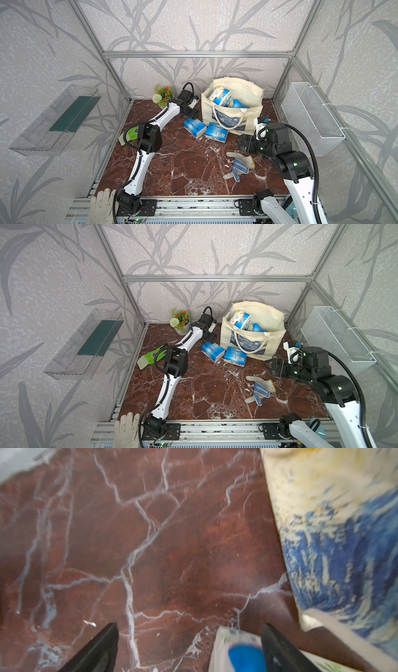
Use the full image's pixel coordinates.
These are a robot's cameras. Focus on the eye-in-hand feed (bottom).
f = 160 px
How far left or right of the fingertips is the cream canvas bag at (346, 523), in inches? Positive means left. -3.8
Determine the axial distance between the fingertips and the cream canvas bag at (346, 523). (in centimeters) 3.0
